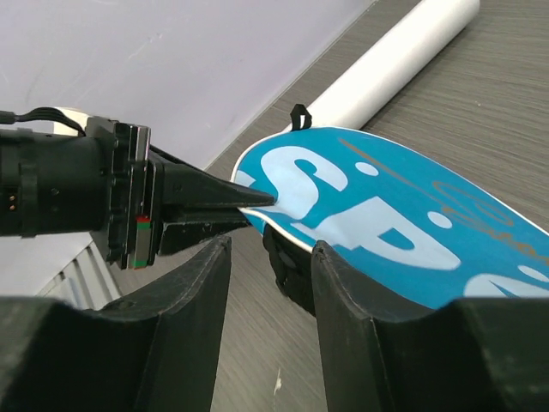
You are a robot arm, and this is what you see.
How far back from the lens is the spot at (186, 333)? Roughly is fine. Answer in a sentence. The estimated depth of the spot at (186, 333) from the camera is 8 cm.
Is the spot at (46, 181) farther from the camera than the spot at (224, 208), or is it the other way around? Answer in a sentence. Comparing the spot at (46, 181) with the spot at (224, 208), the object at greater depth is the spot at (224, 208).
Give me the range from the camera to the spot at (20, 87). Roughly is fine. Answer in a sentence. The estimated depth of the spot at (20, 87) from the camera is 41 cm.
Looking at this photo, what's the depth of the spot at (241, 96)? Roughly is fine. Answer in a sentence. The spot at (241, 96) lies at roughly 60 cm from the camera.
